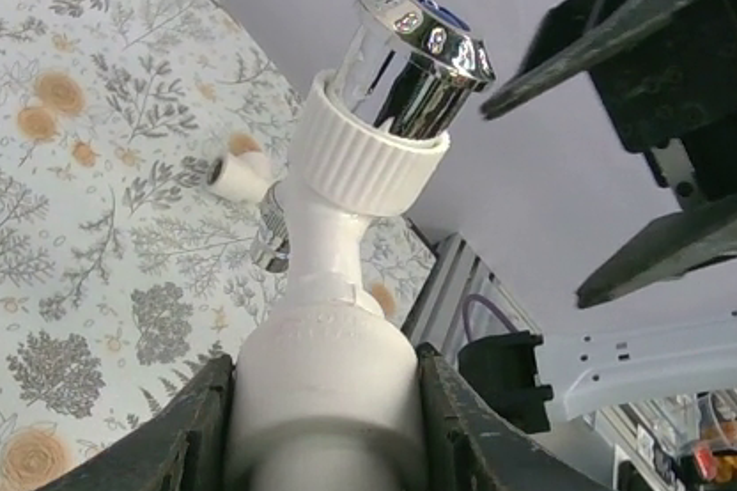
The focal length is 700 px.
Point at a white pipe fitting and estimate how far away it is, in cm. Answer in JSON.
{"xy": [326, 461], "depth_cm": 11.0}
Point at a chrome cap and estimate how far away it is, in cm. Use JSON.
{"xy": [413, 66], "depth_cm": 15.4}
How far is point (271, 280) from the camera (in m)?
0.617
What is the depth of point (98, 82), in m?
0.574
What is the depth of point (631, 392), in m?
0.519
